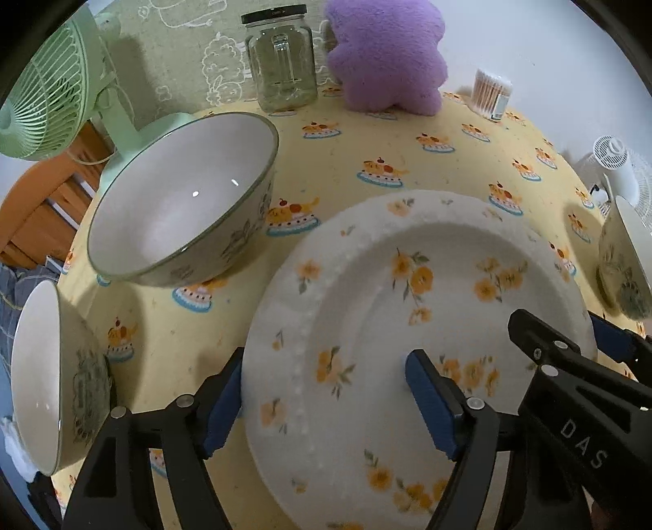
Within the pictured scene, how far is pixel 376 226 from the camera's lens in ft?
0.412

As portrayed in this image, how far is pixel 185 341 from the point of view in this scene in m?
0.117

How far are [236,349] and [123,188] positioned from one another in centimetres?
13.1

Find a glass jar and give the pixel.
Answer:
(283, 61)

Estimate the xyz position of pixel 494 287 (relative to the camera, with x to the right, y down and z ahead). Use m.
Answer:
(0.101, 0.002, 0.130)

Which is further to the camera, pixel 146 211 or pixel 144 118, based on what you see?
pixel 144 118

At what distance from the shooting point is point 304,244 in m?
0.123

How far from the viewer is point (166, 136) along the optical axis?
0.384 ft

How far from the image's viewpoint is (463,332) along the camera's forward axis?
12.5 centimetres

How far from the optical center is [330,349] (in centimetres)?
11.3

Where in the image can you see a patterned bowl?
(183, 200)

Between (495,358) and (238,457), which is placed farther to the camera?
(495,358)

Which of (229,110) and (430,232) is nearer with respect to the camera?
(430,232)

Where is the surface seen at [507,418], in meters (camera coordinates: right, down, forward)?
(0.065, 0.048, 0.064)

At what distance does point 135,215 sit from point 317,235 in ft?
0.401

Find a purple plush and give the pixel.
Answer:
[387,53]

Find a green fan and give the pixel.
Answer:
(53, 82)

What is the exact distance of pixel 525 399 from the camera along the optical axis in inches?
2.40

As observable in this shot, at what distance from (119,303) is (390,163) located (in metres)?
0.218

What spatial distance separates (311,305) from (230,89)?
34.4 cm

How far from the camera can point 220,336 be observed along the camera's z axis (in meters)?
0.118
